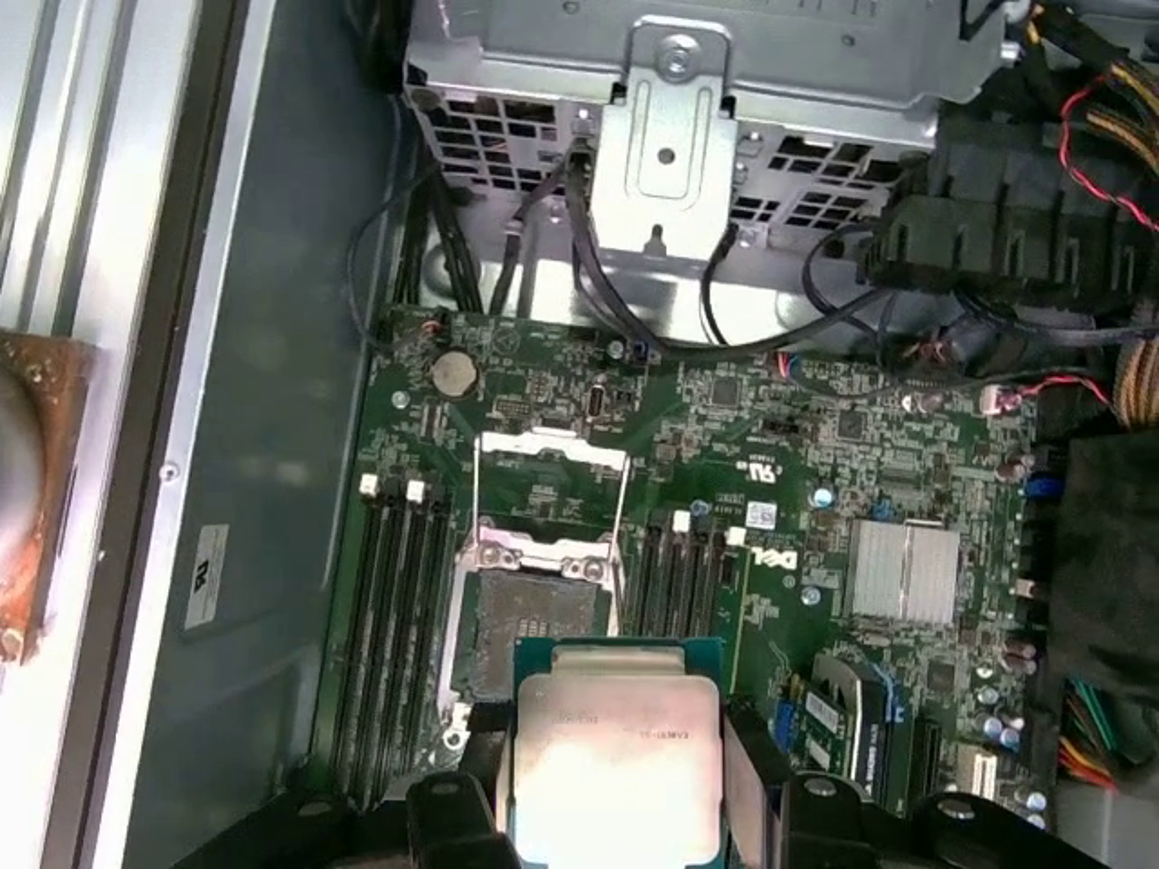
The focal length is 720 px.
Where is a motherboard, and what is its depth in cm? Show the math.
Position in the image: (556, 480)
Edges: (340, 550), (1015, 620)
Apparent size = √((1015 − 340)² + (620 − 550)²) = 679 px
Real size ≈ 30.3 cm
Depth = focal length × real size ÷ apparent size = 720 × 30.3 ÷ 679 = 32.1 cm
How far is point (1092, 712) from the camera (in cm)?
27.9
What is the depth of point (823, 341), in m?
0.340
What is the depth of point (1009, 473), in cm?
31.7
